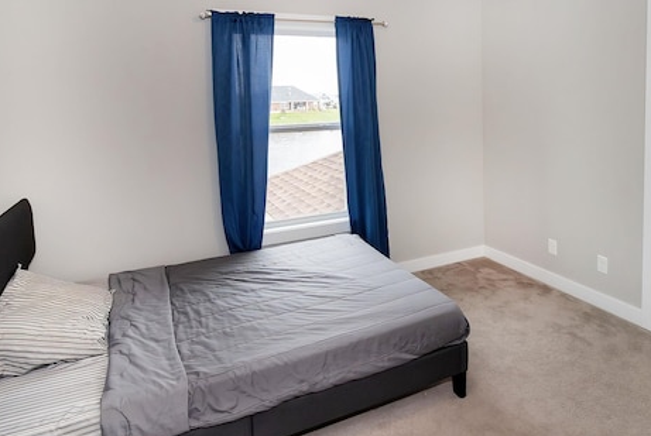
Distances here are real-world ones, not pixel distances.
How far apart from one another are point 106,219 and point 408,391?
2261mm

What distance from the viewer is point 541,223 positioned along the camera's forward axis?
3.87 metres

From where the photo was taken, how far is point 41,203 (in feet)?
10.7

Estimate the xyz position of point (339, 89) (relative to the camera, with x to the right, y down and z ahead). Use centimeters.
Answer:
(12, -98, 374)

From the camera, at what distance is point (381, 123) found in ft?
13.2

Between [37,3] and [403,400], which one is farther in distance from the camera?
[37,3]

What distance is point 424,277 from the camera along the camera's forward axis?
4191 millimetres

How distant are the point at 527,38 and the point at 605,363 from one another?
2.50 meters

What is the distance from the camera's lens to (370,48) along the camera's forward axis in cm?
376

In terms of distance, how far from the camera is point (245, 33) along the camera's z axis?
3.40m

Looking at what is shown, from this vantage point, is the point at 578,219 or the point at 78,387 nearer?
the point at 78,387

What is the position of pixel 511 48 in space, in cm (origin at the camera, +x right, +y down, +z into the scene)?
(155, -141, 393)

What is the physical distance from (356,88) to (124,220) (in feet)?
6.24

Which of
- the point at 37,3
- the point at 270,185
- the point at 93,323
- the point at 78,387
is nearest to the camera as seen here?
the point at 78,387

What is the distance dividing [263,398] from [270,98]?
86.5 inches

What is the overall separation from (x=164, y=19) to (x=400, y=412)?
2824 millimetres

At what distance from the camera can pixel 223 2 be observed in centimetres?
343

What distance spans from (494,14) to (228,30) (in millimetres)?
2276

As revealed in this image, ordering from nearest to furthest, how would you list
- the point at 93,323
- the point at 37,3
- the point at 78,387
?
1. the point at 78,387
2. the point at 93,323
3. the point at 37,3

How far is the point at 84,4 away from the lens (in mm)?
3148

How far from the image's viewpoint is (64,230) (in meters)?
3.32

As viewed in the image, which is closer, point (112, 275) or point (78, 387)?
point (78, 387)

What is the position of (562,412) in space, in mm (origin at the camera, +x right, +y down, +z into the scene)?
(1164, 955, 2321)
